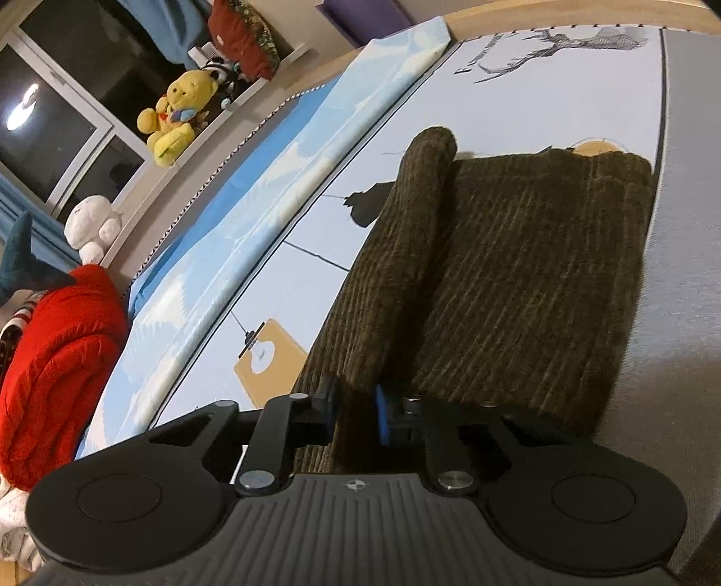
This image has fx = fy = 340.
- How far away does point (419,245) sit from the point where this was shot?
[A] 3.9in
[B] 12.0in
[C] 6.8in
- C
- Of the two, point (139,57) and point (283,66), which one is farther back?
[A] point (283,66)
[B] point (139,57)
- B
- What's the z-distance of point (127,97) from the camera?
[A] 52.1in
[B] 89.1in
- A
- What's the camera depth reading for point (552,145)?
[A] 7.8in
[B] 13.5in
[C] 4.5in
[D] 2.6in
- A
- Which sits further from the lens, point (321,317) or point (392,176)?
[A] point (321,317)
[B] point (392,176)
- B
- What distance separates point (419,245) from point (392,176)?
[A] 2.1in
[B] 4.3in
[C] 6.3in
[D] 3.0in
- C
